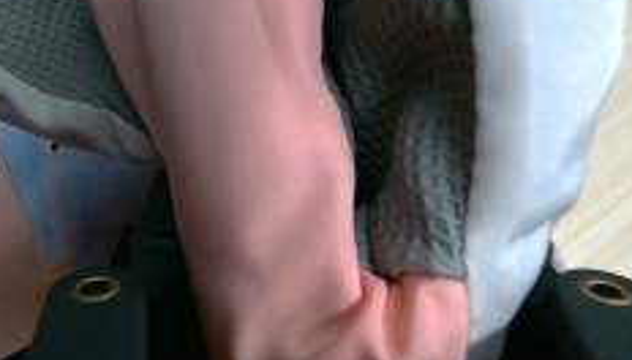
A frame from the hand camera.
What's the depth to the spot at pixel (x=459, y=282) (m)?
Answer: roughly 0.071 m
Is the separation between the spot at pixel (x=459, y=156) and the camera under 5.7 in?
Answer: yes
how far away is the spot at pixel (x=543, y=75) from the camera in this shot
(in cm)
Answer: roughly 6.3 cm
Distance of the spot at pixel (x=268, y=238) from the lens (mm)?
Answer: roughly 67 mm
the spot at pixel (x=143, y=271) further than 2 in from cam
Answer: yes
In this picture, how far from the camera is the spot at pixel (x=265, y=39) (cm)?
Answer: roughly 6.3 cm
